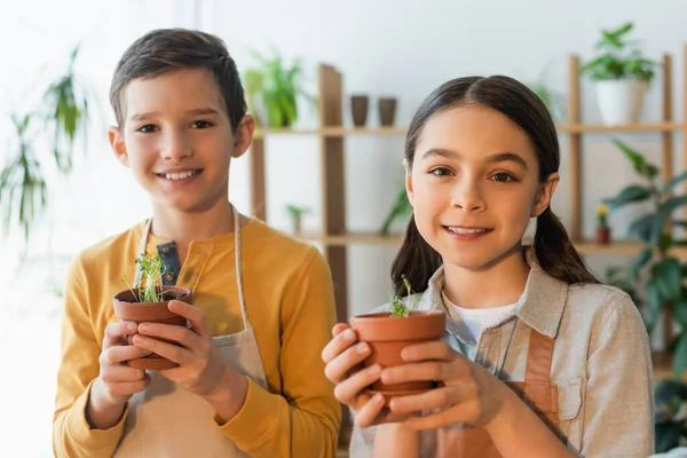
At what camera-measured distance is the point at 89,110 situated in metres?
3.34

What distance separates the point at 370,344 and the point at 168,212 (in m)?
0.72

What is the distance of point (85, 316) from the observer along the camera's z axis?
5.76 ft

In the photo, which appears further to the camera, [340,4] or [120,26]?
[340,4]

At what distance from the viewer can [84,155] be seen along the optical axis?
3.27m

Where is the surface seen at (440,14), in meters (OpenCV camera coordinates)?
(0.49, -1.09, 4.66)

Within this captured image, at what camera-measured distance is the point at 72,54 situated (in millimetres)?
3201

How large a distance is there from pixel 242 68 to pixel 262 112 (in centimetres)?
49

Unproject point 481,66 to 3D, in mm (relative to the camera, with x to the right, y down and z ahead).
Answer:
(698, -819, 4625)

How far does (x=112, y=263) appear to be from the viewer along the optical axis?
180cm

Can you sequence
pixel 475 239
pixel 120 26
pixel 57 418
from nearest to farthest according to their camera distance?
pixel 475 239 < pixel 57 418 < pixel 120 26

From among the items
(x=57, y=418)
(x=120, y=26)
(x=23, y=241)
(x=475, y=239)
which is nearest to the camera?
(x=475, y=239)

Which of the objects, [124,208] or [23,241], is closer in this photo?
[23,241]

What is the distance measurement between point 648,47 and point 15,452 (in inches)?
130

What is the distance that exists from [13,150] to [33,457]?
113cm

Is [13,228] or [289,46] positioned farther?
[289,46]

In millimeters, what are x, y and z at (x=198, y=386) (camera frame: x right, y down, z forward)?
(-237, 257, 1494)

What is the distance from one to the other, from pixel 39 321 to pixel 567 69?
2713 mm

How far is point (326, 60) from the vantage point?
16.0 ft

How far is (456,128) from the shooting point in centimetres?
147

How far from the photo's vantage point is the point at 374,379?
1193 millimetres

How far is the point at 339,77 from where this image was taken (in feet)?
15.1

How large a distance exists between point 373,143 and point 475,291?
3.34m
